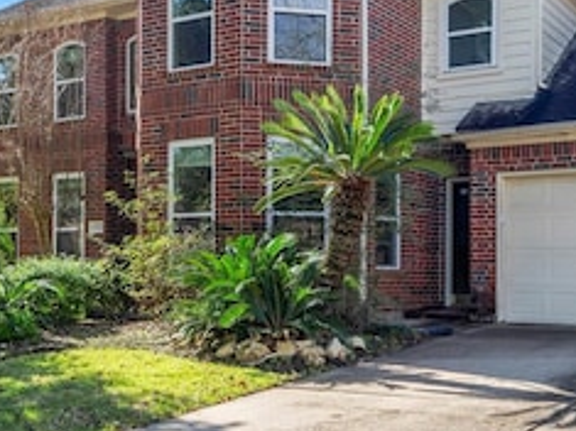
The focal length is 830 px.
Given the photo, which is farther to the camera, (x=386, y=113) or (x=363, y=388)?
(x=386, y=113)

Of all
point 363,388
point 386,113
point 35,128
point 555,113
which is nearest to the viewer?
point 363,388

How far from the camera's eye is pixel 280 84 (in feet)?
39.4

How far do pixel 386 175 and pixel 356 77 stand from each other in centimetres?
334

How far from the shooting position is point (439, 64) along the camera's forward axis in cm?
1365

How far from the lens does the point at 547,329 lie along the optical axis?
1097 centimetres

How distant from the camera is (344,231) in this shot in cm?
933

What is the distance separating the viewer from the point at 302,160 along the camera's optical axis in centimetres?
932

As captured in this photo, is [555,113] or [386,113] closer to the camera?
[386,113]

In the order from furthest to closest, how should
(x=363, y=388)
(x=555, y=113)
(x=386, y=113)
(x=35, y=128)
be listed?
(x=35, y=128) > (x=555, y=113) > (x=386, y=113) > (x=363, y=388)

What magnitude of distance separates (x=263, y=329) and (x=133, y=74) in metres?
8.59

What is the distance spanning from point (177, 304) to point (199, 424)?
144 inches

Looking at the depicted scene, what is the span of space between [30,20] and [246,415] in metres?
12.9

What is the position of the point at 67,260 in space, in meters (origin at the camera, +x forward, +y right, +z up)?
(13.03, -3.38, -0.72)

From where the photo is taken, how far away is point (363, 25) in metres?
12.2

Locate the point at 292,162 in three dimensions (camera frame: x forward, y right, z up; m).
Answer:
(9.38, 0.07, 0.58)

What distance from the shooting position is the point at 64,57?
55.7 ft

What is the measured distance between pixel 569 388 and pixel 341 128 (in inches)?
150

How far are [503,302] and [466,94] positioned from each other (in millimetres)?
3527

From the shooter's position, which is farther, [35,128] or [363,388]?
[35,128]

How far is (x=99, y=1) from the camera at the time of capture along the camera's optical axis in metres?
16.1

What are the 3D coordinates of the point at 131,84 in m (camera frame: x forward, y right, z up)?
(16.18, -2.95, 2.47)

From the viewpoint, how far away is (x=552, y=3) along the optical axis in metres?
13.3
